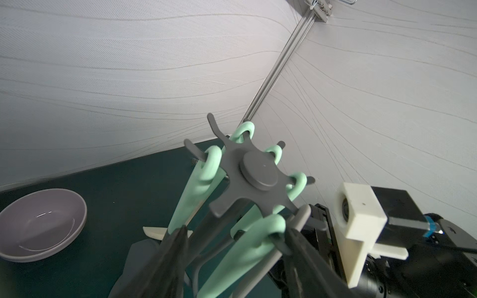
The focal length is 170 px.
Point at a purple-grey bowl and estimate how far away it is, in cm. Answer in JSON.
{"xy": [41, 221], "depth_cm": 31.7}
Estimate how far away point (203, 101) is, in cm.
55.0
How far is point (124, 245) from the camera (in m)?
0.367
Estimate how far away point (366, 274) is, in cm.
15.6
